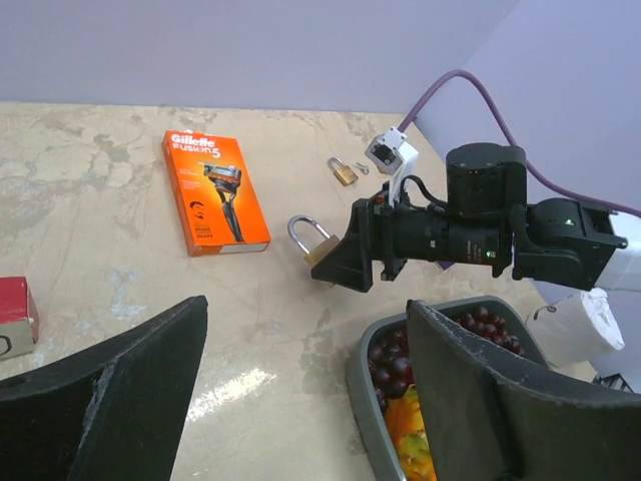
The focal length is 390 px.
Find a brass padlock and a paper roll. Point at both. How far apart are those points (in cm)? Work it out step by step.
Brass padlock: pixel (342, 170), depth ≈ 68.1 cm
Paper roll: pixel (575, 331), depth ≈ 65.9 cm
Offset across the image ≈ 48.4 cm
Depth offset = 68.1 − 65.9 = 2.2 cm
Straight-line distance = √(offset across the image² + depth offset²) = √(48.4² + 2.2²) = 48.4 cm
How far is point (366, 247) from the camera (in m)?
0.406
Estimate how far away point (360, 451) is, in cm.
42.9
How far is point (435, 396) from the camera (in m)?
0.109
